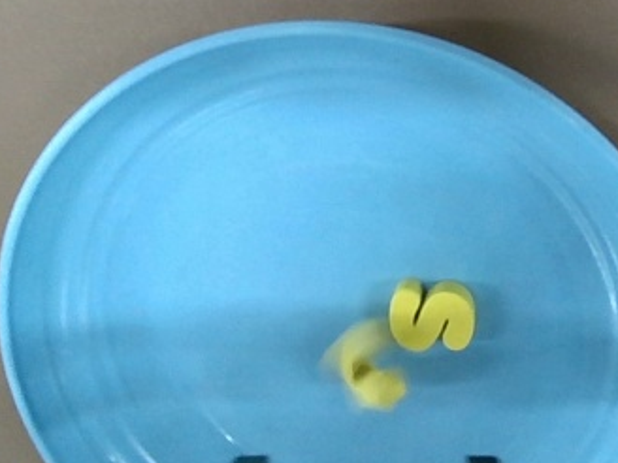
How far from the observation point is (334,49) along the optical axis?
178 mm

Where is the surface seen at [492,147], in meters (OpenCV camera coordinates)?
(0.047, -0.022, 0.184)

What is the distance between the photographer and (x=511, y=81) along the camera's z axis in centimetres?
16.5

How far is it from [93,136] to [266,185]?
1.83 inches

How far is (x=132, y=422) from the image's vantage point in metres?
0.242

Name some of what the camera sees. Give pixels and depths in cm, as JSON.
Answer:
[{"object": "blue plate", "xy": [144, 230], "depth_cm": 21.8}]

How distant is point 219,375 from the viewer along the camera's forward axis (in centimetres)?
23.4

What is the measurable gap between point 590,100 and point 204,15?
0.106 metres

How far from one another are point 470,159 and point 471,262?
3.1 centimetres

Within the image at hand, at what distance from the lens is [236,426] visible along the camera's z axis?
9.42 inches

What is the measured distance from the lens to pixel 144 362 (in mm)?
235

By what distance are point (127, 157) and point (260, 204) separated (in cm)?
3.8

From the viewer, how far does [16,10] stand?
212mm

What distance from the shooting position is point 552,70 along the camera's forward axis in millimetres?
184

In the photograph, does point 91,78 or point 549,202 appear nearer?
point 549,202

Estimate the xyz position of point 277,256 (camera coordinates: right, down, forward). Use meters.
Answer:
(-0.008, 0.007, 0.214)

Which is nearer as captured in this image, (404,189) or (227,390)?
(404,189)

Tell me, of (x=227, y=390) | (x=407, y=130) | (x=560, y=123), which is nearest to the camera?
(x=560, y=123)
